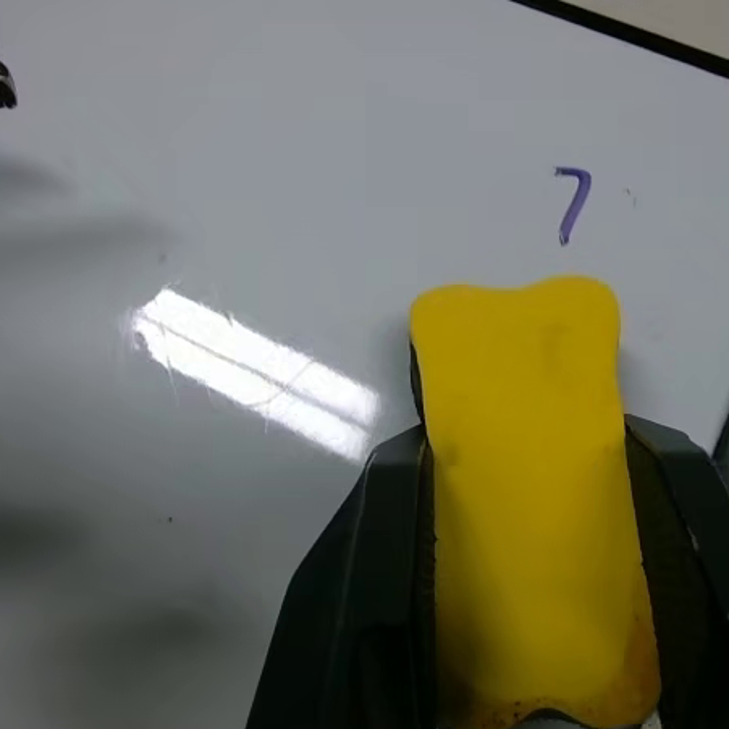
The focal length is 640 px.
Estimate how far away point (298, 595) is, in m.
0.067
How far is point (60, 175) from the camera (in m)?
0.127
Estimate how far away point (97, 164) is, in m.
0.128
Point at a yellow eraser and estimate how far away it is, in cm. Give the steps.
Location: (526, 487)
Opposite edges: (519, 288), (551, 710)
Span in pixels = √((551 − 519)² + (710 − 288)²) = 423 px
Actual span ≈ 6.4 cm
Depth = focal length × actual span ÷ span in pixels = 640 × 6.4 ÷ 423 = 9.7 cm
